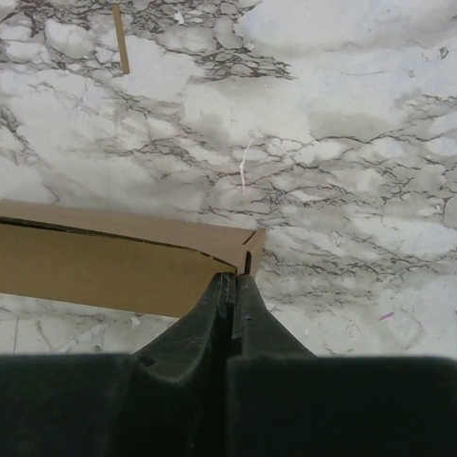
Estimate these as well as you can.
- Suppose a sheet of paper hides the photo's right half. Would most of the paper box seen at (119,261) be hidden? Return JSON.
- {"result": "no"}
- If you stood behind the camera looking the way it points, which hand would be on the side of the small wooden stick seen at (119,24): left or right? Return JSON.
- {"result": "left"}
